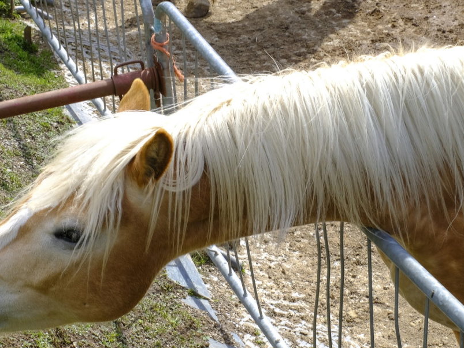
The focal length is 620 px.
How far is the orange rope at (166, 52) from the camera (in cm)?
382.2
